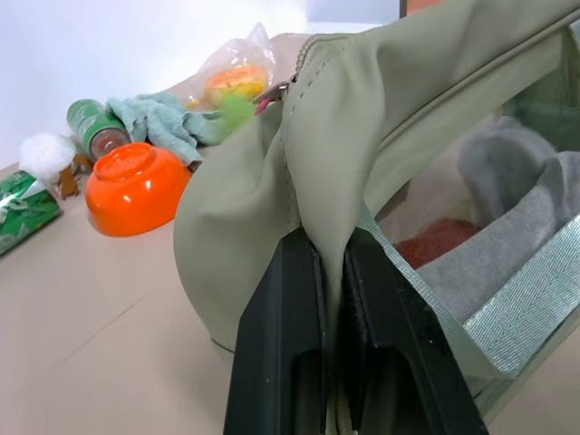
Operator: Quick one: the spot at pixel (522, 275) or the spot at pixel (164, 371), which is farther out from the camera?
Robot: The spot at pixel (164, 371) sits farther back.
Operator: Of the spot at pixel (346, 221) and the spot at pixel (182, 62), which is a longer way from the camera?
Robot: I think the spot at pixel (182, 62).
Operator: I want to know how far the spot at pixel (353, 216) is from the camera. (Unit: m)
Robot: Close to 0.080 metres.
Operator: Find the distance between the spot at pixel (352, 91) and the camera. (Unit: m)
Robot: Somewhere near 0.094 metres.
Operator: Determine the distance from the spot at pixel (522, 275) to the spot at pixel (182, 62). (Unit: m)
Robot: approx 0.657 metres
